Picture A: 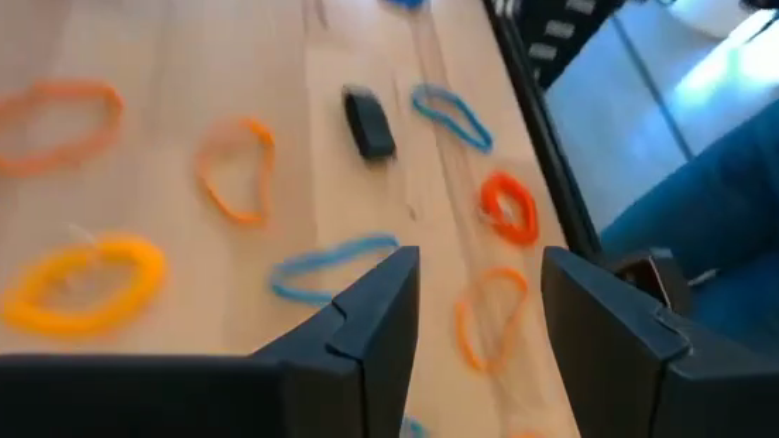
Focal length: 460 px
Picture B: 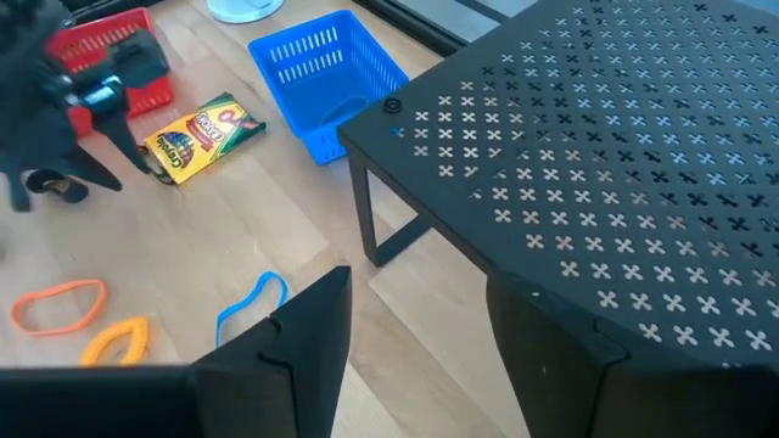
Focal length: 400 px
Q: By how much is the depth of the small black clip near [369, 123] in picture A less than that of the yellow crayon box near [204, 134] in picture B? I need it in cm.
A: 8.4 cm
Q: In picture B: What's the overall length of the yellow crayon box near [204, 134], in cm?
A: ~9.9 cm
